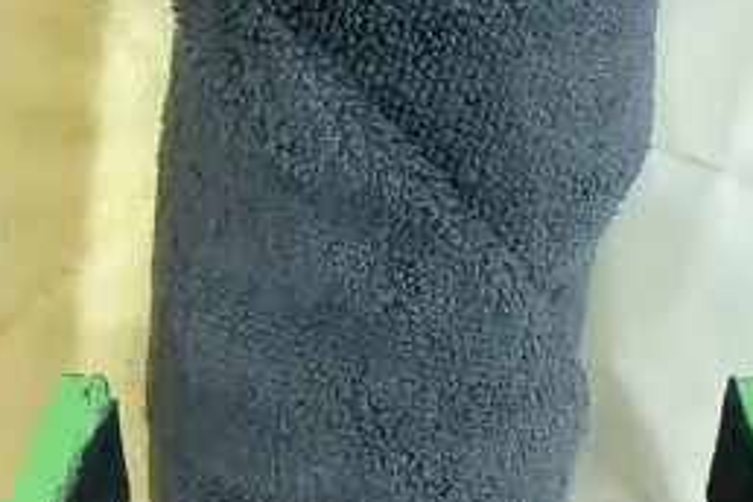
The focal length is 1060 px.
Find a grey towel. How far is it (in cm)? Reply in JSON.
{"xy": [410, 185], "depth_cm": 15.6}
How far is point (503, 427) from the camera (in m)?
0.165
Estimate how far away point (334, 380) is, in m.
0.161
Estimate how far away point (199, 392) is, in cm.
16.6
